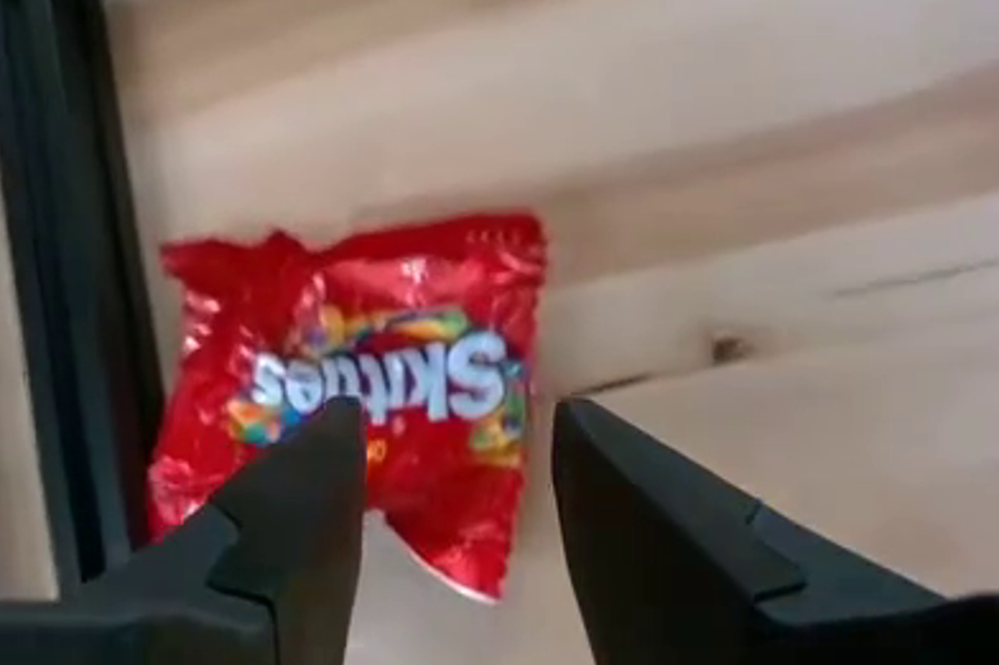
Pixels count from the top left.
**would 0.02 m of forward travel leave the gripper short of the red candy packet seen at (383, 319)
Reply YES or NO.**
YES.

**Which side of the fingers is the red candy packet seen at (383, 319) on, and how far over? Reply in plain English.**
The side offset from the fingertips to the red candy packet seen at (383, 319) works out to 12 mm to the left.

